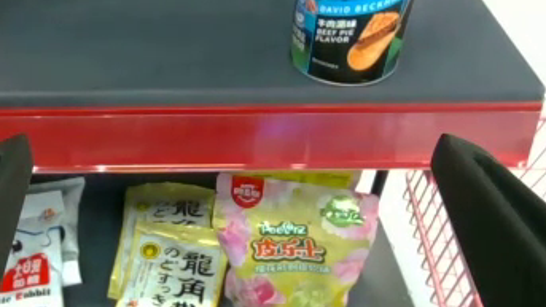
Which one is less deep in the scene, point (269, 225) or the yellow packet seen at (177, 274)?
The nearer one is point (269, 225).
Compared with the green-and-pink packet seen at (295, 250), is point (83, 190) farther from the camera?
Yes
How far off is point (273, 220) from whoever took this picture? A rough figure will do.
Around 0.60 metres.
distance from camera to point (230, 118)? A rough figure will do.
Close to 0.31 metres.
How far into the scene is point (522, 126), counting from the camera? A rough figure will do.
I'd say 0.35 metres.
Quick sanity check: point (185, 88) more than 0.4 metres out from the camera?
No
